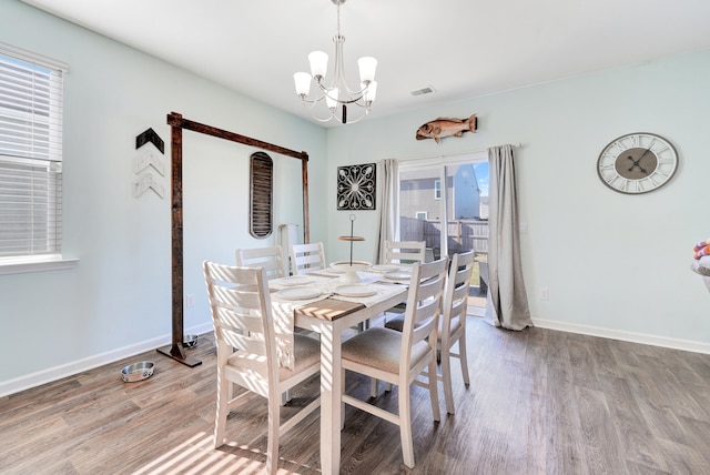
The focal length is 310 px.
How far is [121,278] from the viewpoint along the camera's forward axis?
260cm

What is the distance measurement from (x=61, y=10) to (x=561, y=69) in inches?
166

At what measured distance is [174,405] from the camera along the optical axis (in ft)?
6.38

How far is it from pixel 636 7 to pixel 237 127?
3.59 meters

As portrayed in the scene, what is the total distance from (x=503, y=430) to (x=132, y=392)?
2370 mm

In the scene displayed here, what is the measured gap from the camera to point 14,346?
208cm

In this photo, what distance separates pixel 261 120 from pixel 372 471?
12.1 ft

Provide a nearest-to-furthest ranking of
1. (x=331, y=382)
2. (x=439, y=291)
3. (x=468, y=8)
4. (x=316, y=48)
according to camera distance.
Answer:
1. (x=331, y=382)
2. (x=439, y=291)
3. (x=468, y=8)
4. (x=316, y=48)

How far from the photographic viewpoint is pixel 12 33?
2.06m

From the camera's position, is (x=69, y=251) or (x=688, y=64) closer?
(x=69, y=251)

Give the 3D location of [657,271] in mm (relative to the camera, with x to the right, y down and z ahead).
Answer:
(2853, 319, 2904)

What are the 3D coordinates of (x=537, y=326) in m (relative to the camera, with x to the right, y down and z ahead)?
(2.03, 0.99, 3.42)

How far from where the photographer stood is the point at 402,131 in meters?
4.25

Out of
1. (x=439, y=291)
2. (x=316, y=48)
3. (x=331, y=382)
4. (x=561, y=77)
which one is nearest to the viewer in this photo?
(x=331, y=382)

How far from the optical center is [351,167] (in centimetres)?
467

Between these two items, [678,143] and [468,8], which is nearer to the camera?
[468,8]

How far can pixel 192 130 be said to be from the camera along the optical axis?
2787mm

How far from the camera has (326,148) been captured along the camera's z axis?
4934 mm

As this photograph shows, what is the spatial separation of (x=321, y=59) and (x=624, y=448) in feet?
8.86

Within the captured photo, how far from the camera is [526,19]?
88.8 inches

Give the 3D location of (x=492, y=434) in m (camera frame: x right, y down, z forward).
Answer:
(0.75, 1.08, 1.69)

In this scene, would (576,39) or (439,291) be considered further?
(576,39)

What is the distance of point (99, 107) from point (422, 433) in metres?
3.28
